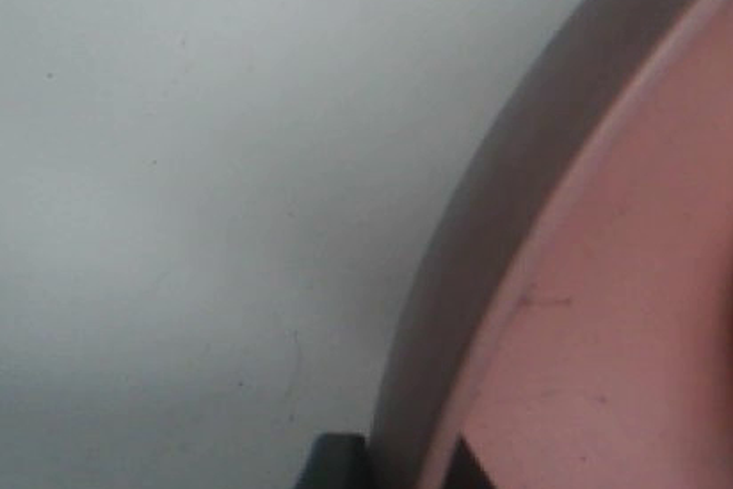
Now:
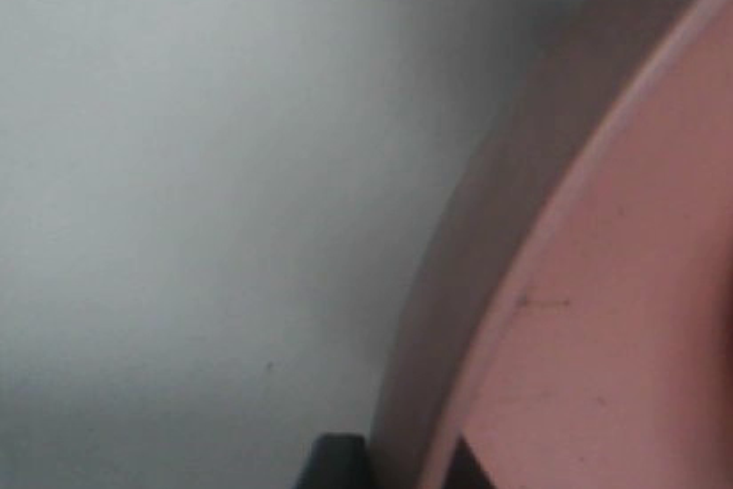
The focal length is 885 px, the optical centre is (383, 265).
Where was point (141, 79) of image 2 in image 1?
[413, 20]
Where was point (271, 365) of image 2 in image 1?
hidden
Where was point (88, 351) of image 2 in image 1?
[366, 257]
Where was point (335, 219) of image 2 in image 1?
hidden
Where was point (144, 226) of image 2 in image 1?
[412, 149]
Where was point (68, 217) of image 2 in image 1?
[355, 141]
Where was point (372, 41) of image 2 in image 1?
out of view
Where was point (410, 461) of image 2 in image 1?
on the gripper
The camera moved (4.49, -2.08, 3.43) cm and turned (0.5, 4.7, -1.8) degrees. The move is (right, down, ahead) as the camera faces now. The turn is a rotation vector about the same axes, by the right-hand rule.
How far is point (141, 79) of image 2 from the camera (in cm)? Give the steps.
Match in image 1: (413, 20)
Lens distortion: small
Without the rotation = (413, 20) rotated by (-0.5, -4.7, 1.8) degrees = (348, 28)
Disparity in x = 348 - 141 = 207 px
Pixels from centre = 348 - 383 = -35 px
Depth = (focal length * move right - pixels from centre * move ahead) / disparity = (885 * 4.49 - (-35) * 3.43) / 207 = (3973.65 - (-120.05)) / 207 = 4093.7 / 207 = 19.8 cm
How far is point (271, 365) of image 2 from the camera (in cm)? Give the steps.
Match in image 1: hidden, so can't triangulate
Estimated depth ≈ 23.4 cm
